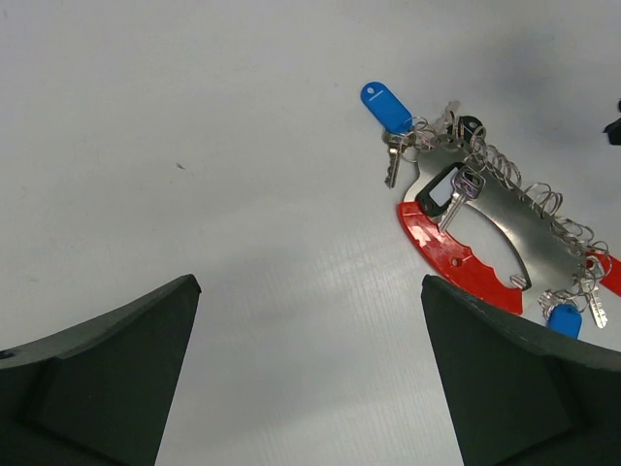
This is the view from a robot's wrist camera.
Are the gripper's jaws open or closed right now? The gripper is open, with a wide gap between its two dark jaws.
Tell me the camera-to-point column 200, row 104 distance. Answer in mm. Around 288 millimetres.
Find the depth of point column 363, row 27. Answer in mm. Roughly 302 millimetres from the viewpoint.
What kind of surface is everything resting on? Everything is resting on a smooth, plain, light gray or whitish surface.
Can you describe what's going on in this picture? Two dark gripper fingers reach in from the bottom of the view over a mostly bare, pale surface. Off to the right is a curved metal piece with a red edge, strung with many metal rings that hold keys and colored tags. A bit of some dark object also pokes in at the right edge.
